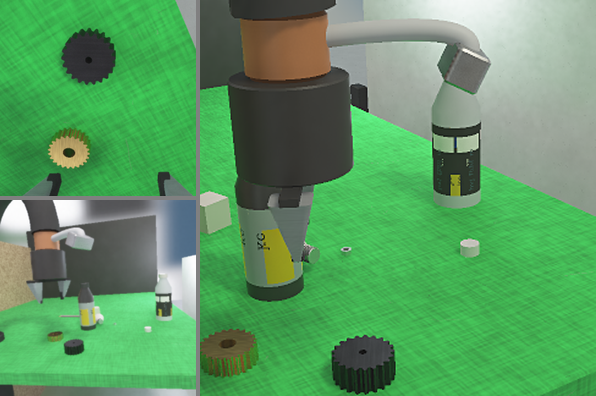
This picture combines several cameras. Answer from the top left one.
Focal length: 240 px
Q1. Where along the depth axis is the spot at pixel (x=41, y=161), counting from the camera? Answer in millimeters. Tell me briefly.
A1. About 305 mm.

Q2. How much distance separates the camera from the gear at (x=92, y=50)? Answer in millimeters. Tell me briefly.
A2. Roughly 215 mm.

Q3. Are the camera and the spot at pixel (x=38, y=181) separated by more than 100 mm?
A3. yes

Q4. What is the true 3D distance from the spot at pixel (x=50, y=64) to the gear at (x=92, y=50)? Answer in millimeters. Tell me briefly.
A4. 54 mm or so.

Q5. How far off is the spot at pixel (x=50, y=64) from whoever took this picture? Answer in millimeters. Tell me briefly.
A5. Estimated at 247 mm.

Q6. Compute the depth of the spot at pixel (x=37, y=160) in camera coordinates. Answer in millimeters. Tell me briefly.
A6. 304 mm.

